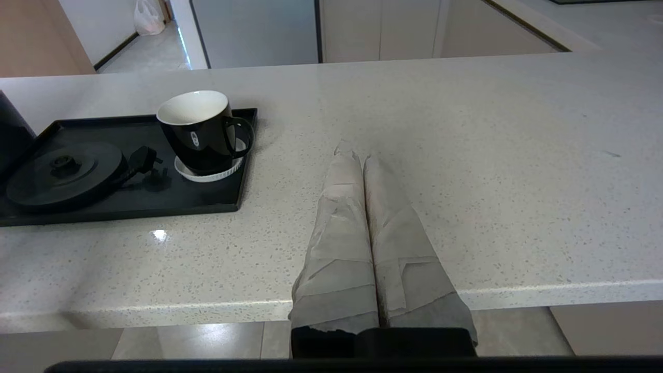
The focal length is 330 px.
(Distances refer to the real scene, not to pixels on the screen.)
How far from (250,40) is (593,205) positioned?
156.2cm

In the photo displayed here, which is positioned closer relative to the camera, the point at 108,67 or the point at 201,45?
the point at 201,45

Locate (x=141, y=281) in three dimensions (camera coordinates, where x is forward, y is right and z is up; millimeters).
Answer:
(341, -198, -94)

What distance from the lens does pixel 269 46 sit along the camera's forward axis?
161.4 cm

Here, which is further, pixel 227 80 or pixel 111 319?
pixel 227 80

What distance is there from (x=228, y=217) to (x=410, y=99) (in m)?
0.375

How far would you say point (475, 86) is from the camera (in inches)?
24.34

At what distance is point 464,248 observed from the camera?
0.360 meters

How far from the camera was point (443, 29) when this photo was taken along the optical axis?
1735mm

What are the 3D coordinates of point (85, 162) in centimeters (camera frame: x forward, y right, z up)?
(43.9, -33.1, 3.5)

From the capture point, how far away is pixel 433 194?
0.419 meters

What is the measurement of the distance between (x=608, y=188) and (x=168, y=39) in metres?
4.141

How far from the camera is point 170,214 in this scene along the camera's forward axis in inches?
15.73

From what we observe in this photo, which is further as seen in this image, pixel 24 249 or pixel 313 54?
pixel 313 54

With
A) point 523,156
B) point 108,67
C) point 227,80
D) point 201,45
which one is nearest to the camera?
point 523,156

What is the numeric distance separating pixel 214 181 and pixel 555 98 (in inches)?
22.83

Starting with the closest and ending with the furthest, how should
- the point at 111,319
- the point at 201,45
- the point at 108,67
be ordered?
the point at 111,319
the point at 201,45
the point at 108,67

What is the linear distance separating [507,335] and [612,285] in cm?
97.7

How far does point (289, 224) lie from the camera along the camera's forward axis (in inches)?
15.33

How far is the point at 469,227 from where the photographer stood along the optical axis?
0.381 meters

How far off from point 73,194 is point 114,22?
3.786 meters

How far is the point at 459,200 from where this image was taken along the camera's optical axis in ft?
1.346

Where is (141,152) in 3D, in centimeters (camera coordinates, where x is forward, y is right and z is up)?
(45.8, -26.6, 5.1)
